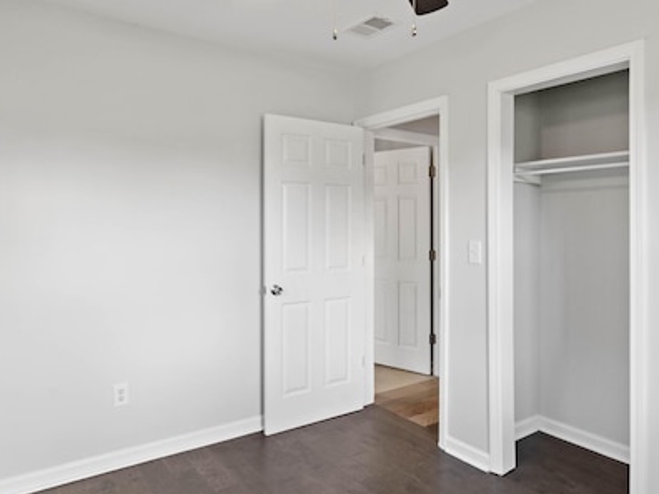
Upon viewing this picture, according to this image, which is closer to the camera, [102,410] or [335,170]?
[102,410]

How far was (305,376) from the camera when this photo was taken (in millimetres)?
3579

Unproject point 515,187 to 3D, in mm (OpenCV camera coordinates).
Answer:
(1149, -373, 3141)

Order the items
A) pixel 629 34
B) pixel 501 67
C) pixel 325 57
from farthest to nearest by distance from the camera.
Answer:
1. pixel 325 57
2. pixel 501 67
3. pixel 629 34

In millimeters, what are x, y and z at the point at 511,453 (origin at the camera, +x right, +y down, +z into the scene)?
(1016, 1139, 2898)

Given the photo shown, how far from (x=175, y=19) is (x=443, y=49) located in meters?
1.57

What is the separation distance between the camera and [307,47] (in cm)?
327

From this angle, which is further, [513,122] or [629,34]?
[513,122]

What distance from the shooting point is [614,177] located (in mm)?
2948

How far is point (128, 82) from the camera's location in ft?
9.70

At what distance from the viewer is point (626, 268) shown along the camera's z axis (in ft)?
9.65

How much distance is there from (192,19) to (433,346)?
3.30m

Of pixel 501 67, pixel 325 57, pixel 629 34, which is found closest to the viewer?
pixel 629 34

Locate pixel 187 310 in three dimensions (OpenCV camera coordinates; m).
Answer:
(-0.85, 0.38, 3.20)

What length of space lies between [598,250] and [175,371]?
2641mm

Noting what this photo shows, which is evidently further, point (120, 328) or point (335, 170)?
point (335, 170)

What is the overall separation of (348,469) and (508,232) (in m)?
1.58

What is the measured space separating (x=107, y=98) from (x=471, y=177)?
2.09 meters

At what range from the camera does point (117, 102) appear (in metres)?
2.93

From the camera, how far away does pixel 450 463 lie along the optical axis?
299cm

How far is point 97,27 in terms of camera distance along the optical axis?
9.34ft

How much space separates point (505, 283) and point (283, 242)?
143cm

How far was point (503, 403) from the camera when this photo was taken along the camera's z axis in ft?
9.36
